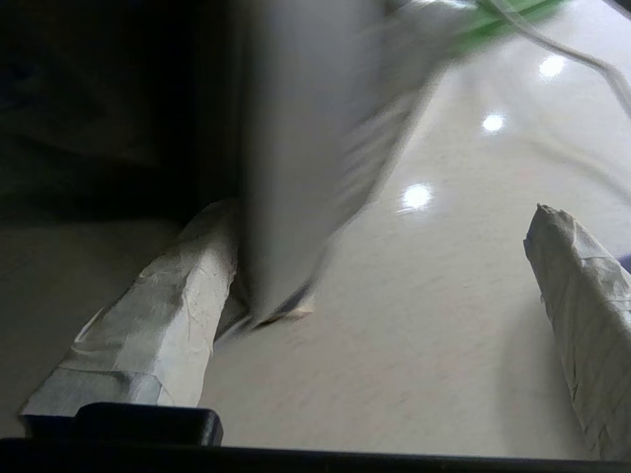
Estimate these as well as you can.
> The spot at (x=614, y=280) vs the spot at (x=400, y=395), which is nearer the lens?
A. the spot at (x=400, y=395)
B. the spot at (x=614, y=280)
B
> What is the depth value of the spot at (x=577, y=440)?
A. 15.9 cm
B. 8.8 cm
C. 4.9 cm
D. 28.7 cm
D
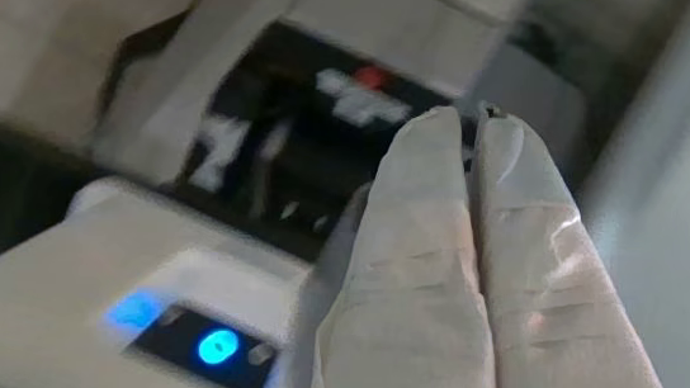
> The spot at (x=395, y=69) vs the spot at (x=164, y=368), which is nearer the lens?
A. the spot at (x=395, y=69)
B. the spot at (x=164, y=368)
B
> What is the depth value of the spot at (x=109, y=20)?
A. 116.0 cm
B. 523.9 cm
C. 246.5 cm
A
